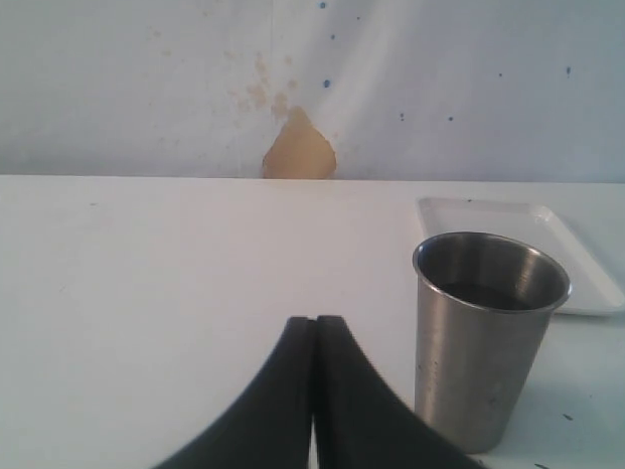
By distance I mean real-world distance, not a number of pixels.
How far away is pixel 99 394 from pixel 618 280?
1.634ft

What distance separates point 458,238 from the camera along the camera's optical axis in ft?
1.058

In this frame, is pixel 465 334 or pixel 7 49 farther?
pixel 7 49

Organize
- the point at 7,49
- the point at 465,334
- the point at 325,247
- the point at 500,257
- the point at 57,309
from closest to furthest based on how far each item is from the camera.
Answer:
the point at 465,334, the point at 500,257, the point at 57,309, the point at 325,247, the point at 7,49

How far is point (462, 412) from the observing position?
12.04 inches

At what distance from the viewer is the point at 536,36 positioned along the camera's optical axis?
693 mm

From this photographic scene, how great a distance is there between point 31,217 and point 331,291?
0.385 metres

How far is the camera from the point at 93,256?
1.740ft

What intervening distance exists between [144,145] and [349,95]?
1.045 feet

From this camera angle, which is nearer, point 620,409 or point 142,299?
point 620,409

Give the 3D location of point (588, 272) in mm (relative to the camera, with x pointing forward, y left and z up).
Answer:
(527, -287, -39)

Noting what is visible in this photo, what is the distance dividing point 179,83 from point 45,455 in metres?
0.524

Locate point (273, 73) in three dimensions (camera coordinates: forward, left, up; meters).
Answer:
(0.705, 0.057, 0.231)

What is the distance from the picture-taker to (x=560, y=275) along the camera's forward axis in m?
0.288

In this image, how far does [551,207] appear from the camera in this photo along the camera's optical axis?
673mm

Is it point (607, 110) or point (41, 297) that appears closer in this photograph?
point (41, 297)

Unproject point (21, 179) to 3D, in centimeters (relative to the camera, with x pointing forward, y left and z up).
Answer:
(70.7, 41.5, 7.9)

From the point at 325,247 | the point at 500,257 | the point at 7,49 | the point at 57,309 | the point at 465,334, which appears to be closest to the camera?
the point at 465,334

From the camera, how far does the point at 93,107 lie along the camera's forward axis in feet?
2.342

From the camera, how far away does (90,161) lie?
0.754 meters

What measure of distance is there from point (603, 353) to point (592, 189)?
0.395 m

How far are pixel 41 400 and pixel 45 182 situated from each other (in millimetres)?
434

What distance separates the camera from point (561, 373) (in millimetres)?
397
